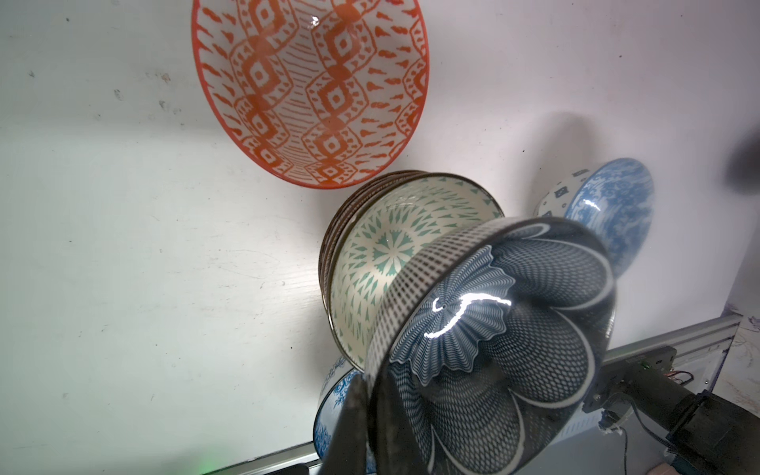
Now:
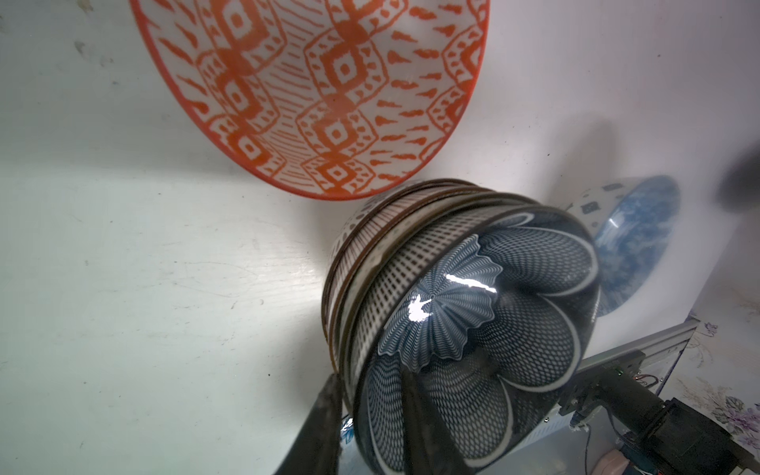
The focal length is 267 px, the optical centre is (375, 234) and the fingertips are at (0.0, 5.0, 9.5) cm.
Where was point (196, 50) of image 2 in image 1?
[234, 98]
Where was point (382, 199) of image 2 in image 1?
[364, 191]
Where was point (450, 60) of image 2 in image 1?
[407, 84]
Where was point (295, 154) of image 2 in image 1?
[300, 161]
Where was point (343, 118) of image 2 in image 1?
[336, 134]
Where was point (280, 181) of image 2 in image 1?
[288, 176]
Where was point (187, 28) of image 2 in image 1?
[228, 85]
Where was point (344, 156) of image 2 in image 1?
[337, 161]
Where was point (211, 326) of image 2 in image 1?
[246, 302]
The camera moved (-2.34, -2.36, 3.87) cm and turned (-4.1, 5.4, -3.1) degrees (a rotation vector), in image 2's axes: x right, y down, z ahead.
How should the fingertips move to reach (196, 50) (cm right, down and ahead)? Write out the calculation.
Match in image 1: (234, 98)
Lens distortion: small
Corrected for the turn = (234, 98) rotated by (4.1, -5.4, 3.1) degrees = (202, 55)
Shift in x = 202 − 196 = 6 px, too small to triangulate
Depth by eye ≈ 9.0 cm
Right of the camera ≈ -6.0 cm
Down from the camera ≈ -5.8 cm
Offset = (right, down, depth) − fingertips = (-6.0, -5.8, 9.0) − (0.0, 5.0, 9.5) = (-6.0, -10.8, -0.5) cm
Between the fingers? no
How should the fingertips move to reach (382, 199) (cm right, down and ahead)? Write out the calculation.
Match in image 1: (364, 191)
Lens distortion: small
Corrected for the turn = (364, 191) rotated by (4.1, -5.4, 3.1) degrees = (341, 169)
Shift in x = 341 − 382 = -41 px
Pixels from centre = 341 − 375 = -34 px
Depth = (focal length × move right − pixels from centre × move ahead) ÷ shift = (267 × (-2.34) − (-34) × 3.87) ÷ (-41) = (-624.78 − (-131.58)) ÷ (-41) = -493.2 ÷ (-41) = 12.0 cm
Right of the camera = (x − centre x) × depth ÷ focal length = (382 − 375) × 12.0 ÷ 267 = 0.3 cm
Down from the camera = (y − centre y) × depth ÷ focal length = (199 − 234) × 12.0 ÷ 267 = -1.6 cm
Offset = (right, down, depth) − fingertips = (0.3, -1.6, 12.0) − (0.0, 5.0, 9.5) = (0.3, -6.6, 2.5) cm
Between the fingers? no
